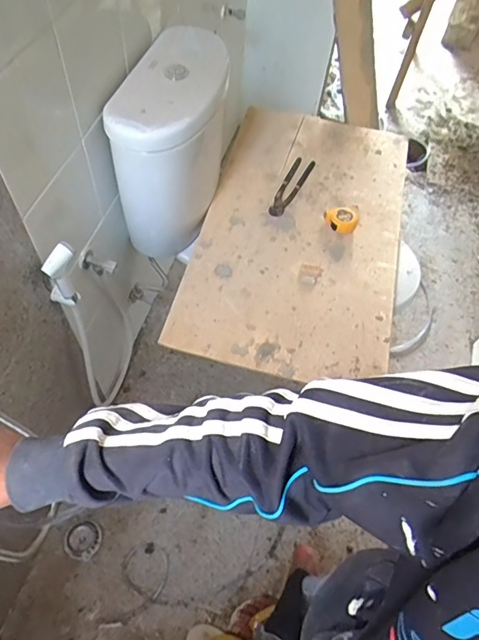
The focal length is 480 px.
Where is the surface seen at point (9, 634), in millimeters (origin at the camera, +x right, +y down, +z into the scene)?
(-538, 732, 1122)

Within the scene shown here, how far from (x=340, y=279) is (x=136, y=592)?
2.958 ft

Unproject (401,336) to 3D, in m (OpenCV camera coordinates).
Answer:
(0.530, 0.054, 1.575)

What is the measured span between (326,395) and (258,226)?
0.886m

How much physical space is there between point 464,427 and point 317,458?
0.098 meters

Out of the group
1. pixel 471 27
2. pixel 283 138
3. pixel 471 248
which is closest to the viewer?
pixel 283 138

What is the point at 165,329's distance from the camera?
0.972 m

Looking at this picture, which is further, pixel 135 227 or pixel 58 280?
pixel 135 227

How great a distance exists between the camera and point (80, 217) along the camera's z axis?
3.468 ft

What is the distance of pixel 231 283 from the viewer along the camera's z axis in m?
1.071

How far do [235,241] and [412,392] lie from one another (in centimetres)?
87.2

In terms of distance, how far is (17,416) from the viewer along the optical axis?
0.884m

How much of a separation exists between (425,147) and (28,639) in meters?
2.147

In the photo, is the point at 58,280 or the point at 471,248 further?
the point at 471,248

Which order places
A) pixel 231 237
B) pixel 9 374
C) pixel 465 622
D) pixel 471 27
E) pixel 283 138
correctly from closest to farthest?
pixel 465 622 → pixel 9 374 → pixel 231 237 → pixel 283 138 → pixel 471 27

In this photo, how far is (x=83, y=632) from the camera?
1.134 metres

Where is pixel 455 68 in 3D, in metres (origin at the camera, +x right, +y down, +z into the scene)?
(0.910, -1.059, 2.025)

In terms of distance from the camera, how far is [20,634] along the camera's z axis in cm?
112.3

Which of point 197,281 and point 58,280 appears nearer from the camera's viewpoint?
point 58,280

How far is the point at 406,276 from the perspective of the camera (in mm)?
1148

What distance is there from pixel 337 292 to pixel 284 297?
0.396 feet

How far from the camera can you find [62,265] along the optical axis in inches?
32.26

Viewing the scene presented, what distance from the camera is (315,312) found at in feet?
3.442
